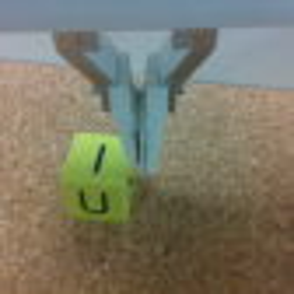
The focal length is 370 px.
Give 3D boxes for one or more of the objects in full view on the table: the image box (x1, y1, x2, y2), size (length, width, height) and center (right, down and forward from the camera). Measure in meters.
- yellow cube: [60, 133, 136, 220], [0.047, 0.036, 0.035], [-0.031, 0.018, 0.211] m

